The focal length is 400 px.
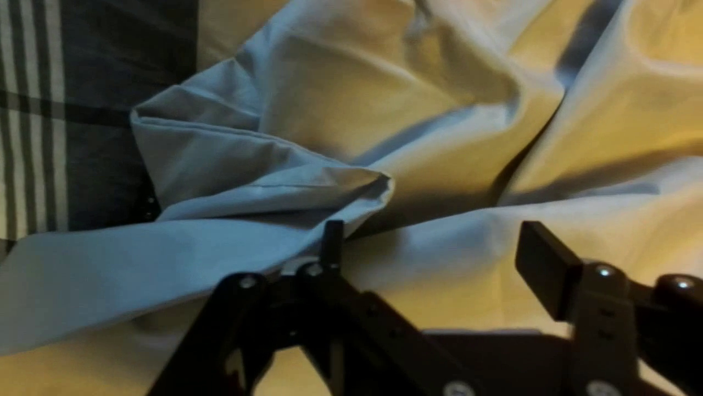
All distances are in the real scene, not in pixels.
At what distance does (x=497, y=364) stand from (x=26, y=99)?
0.242 metres

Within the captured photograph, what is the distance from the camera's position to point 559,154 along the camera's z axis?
210 millimetres

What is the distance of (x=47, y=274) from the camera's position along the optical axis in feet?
0.584

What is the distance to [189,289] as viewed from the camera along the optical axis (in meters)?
0.164

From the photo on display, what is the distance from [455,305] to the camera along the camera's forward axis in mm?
197

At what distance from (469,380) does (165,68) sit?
202 mm

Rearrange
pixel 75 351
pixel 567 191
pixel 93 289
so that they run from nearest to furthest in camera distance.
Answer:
pixel 93 289
pixel 75 351
pixel 567 191

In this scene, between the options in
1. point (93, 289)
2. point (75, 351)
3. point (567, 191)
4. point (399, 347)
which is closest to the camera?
point (399, 347)

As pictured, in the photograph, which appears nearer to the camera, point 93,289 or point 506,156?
point 93,289

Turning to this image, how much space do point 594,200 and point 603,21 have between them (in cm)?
8.9

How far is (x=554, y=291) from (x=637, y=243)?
0.099 metres

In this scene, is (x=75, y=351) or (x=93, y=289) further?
(x=75, y=351)

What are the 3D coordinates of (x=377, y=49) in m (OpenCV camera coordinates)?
(0.011, -0.073, 0.196)

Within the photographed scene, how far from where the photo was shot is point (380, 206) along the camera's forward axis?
0.589 feet

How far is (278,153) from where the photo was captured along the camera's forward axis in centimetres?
19.3

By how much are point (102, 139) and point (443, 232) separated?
182mm

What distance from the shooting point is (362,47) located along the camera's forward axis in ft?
0.640

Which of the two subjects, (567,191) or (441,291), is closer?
(441,291)

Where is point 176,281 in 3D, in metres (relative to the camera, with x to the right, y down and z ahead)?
(-0.074, 0.034, 0.167)

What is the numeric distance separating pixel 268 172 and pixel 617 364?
157mm

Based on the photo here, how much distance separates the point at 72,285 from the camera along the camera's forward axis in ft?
0.569

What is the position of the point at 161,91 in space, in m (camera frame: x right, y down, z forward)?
(-0.100, -0.055, 0.208)

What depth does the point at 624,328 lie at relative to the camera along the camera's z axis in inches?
3.47
